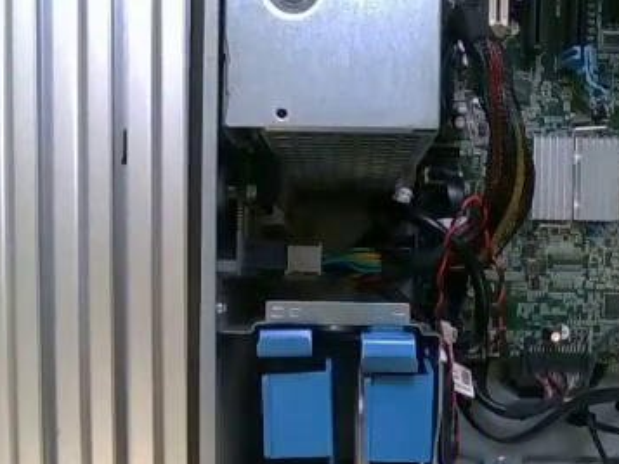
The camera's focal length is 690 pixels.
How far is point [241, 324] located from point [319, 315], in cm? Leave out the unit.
3
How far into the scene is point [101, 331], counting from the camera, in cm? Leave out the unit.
36
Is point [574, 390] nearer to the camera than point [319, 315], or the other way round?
point [319, 315]
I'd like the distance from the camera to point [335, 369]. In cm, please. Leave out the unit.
21
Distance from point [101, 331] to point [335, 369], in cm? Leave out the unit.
19
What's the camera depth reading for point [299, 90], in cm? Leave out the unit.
20
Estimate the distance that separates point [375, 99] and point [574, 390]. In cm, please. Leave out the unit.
21
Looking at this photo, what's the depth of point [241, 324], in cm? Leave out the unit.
22
